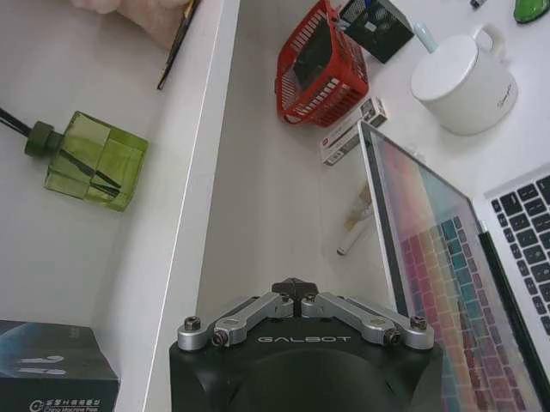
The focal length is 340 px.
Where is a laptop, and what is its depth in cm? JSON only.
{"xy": [467, 274], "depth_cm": 29.8}
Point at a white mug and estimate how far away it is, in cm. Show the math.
Pixel: (462, 83)
Edges: (412, 79), (514, 79)
Span in the image = 514 − 412 = 102 px
Physical span ≈ 11.7 cm
Distance from the camera = focal length × physical span / span in the image = 340 × 11.7 / 102 = 39.0 cm
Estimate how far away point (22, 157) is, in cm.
37.9
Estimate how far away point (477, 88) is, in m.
0.380
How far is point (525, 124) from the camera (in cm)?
38.7
